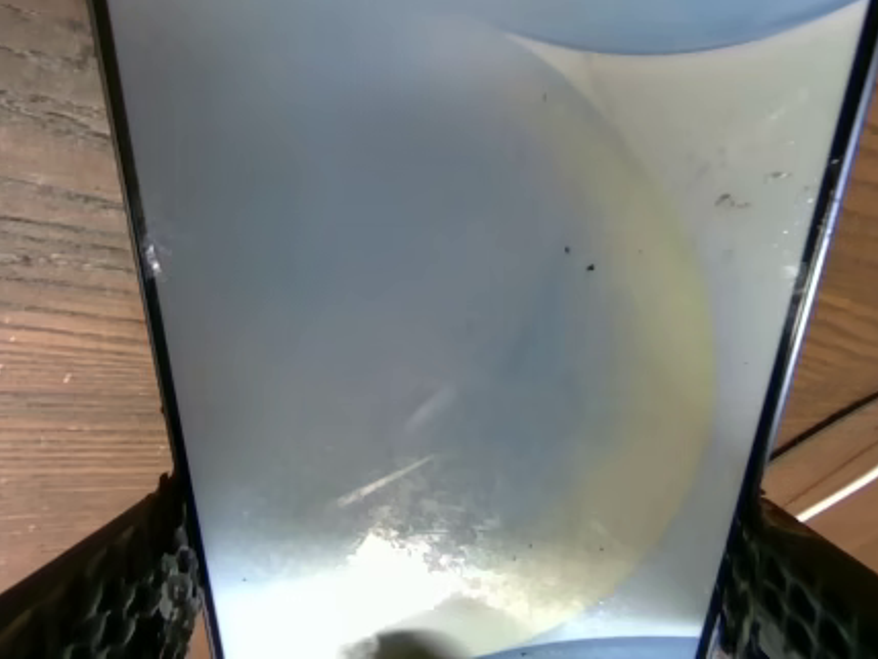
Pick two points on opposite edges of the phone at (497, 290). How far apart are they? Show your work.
True size: about 7.8 cm
Endpoints: (142, 290), (815, 290)
Apparent size = 815 - 142 = 673 px
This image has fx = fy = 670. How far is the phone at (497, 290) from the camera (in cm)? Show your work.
Distance from the camera = focal length * true size / apparent size = 670 * 7.8 / 673 = 7.8 cm
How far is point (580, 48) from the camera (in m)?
0.07
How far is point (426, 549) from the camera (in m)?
0.09
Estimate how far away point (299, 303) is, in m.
0.08
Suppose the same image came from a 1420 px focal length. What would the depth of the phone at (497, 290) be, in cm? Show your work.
Distance from the camera = focal length * true size / apparent size = 1420 * 7.8 / 673 = 16.5 cm
